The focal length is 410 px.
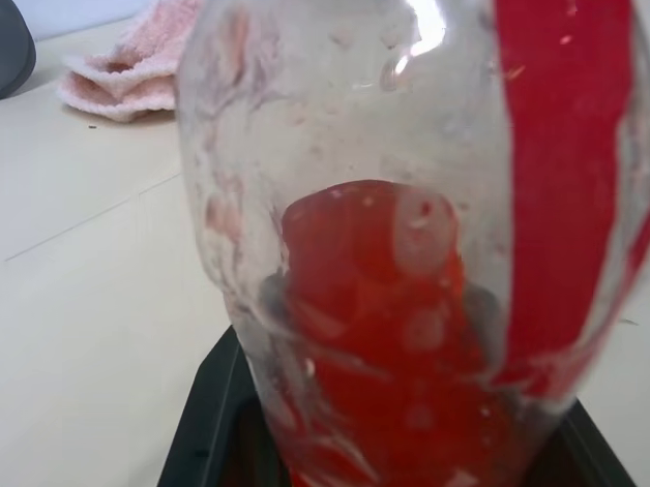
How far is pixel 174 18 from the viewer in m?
0.33

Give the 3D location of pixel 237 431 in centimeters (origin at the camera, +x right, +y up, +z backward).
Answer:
(-1.3, -2.8, -6.1)

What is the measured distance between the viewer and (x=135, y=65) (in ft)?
0.98

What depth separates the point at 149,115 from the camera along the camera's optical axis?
1.039ft

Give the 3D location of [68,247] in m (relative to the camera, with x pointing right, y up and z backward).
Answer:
(-0.133, -0.002, -0.211)

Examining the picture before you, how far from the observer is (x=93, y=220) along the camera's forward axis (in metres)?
0.23

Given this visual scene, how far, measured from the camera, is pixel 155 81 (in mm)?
294

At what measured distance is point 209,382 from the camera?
0.219 feet

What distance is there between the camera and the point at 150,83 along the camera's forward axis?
0.966 ft

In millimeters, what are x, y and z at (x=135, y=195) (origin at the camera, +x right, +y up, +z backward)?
(-110, 28, -237)

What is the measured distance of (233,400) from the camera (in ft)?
0.21

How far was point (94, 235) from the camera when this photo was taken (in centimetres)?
21.6
